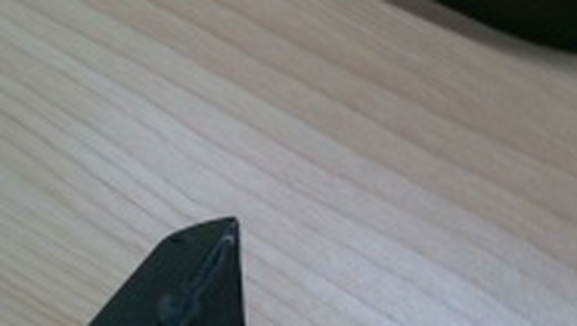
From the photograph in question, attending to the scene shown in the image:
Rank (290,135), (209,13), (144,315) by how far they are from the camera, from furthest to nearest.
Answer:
(209,13) → (290,135) → (144,315)

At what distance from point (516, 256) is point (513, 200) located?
0.016 meters

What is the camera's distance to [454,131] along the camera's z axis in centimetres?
18.1

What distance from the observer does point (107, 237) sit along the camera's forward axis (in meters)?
0.181

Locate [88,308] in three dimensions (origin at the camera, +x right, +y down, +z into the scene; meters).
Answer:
(-0.048, 0.036, 0.171)

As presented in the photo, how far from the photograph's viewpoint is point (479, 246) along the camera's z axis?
164mm

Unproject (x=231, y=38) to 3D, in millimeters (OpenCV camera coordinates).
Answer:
(-16, -36, 209)

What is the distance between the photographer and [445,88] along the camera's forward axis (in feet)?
0.620

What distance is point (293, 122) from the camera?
191 mm

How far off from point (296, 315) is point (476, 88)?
0.266ft

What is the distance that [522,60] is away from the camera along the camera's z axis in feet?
0.622

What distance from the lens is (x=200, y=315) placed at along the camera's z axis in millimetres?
74

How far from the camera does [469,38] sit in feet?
0.645

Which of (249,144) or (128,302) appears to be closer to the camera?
(128,302)

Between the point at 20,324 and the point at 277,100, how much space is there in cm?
8.8

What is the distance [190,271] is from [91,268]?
0.106m

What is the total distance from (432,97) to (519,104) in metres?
0.024

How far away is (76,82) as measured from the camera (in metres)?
0.209

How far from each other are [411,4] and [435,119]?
4.2 cm

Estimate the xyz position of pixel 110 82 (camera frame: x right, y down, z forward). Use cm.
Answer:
(-5.0, -2.3, 20.7)

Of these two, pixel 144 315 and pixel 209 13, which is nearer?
pixel 144 315

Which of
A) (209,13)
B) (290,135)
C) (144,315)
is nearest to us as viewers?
(144,315)
